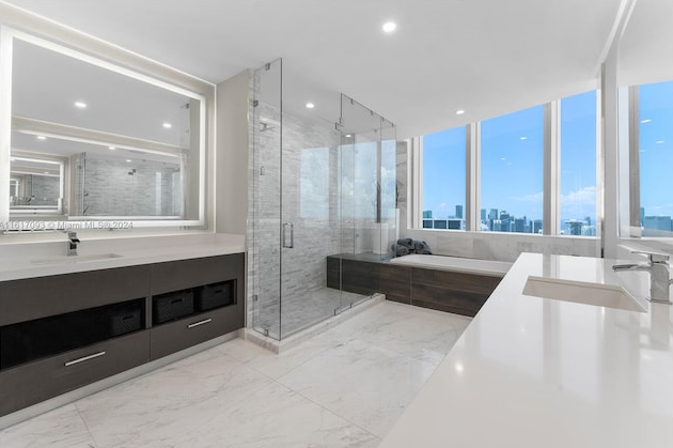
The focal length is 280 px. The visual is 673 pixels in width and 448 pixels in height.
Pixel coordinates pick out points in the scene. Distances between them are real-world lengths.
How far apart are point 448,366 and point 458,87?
128 inches

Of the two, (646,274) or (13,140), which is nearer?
(646,274)

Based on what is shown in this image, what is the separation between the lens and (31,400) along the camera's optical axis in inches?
65.8

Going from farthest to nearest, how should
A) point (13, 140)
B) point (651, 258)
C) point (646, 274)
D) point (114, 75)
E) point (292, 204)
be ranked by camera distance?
1. point (292, 204)
2. point (114, 75)
3. point (13, 140)
4. point (646, 274)
5. point (651, 258)

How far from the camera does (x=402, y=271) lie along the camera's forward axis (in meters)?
3.92

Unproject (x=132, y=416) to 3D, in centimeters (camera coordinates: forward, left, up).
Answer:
(172, 123, -117)

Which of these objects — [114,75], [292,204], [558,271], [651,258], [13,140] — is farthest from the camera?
[292,204]

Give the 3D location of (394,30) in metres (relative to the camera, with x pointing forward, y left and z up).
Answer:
(2.19, -0.45, 1.48)

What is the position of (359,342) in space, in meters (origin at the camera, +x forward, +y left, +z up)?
(2.72, -0.22, -1.14)

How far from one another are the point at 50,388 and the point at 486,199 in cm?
580

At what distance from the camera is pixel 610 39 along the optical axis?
7.28 ft

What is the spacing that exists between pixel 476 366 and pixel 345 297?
308 centimetres

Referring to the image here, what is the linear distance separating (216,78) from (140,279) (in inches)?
84.0

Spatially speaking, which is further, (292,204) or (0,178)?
(292,204)

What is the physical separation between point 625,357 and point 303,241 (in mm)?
3279

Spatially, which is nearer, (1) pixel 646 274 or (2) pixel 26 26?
(1) pixel 646 274

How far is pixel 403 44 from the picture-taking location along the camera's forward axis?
93.0 inches

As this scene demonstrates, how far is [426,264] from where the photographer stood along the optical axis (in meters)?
3.82

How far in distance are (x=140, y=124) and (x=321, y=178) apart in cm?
205

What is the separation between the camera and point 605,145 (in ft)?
7.96

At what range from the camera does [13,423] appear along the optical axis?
1.65 metres

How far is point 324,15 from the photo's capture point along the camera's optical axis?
2031 millimetres

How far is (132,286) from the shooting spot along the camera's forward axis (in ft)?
6.86
